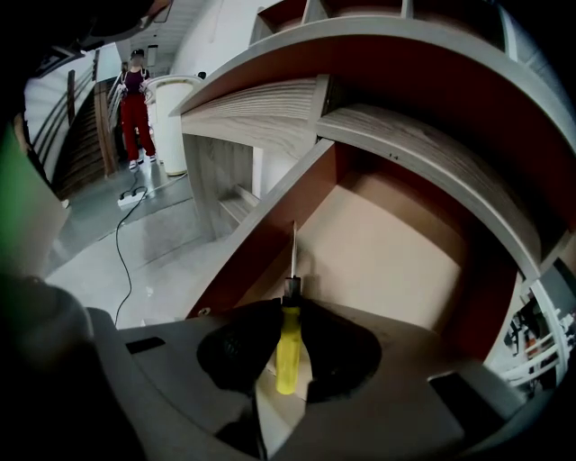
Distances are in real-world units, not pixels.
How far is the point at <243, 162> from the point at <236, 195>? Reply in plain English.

Approximately 17.9 cm.

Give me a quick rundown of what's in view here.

A gripper is holding a screwdriver with a yellow handle in front of an open wooden drawer in a shelving unit. In the background on the left, a person in red trousers stands near a staircase and a large pale cylindrical container. A white power strip with a dark cable lies on the floor.

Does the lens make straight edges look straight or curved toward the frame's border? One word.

Curved

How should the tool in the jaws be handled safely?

Keep a firm grip on the yellow handle and keep the metal tip pointed away from people.

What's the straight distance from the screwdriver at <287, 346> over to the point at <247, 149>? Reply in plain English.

My estimate is 75.5 cm.

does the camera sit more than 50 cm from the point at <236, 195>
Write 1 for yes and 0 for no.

1

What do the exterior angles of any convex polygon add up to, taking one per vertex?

They always add up to 360 degrees.

